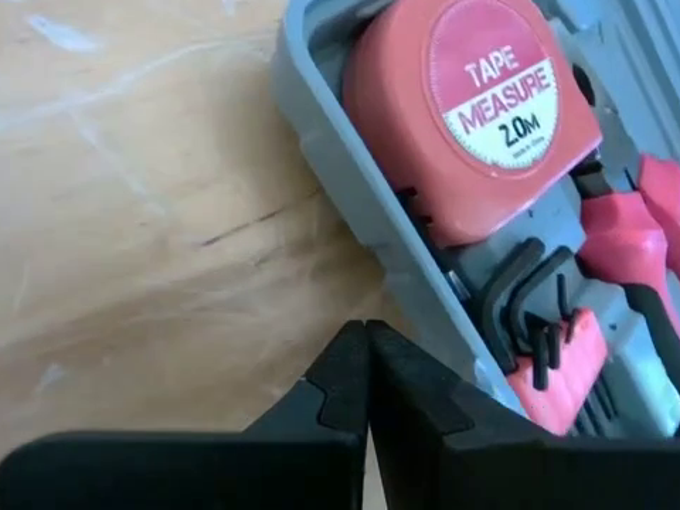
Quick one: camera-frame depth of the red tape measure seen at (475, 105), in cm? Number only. 10.2
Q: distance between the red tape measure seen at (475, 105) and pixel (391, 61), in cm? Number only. 2.1
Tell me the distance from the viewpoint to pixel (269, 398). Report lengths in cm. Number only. 10.6
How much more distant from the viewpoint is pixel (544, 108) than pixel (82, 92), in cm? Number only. 2.1
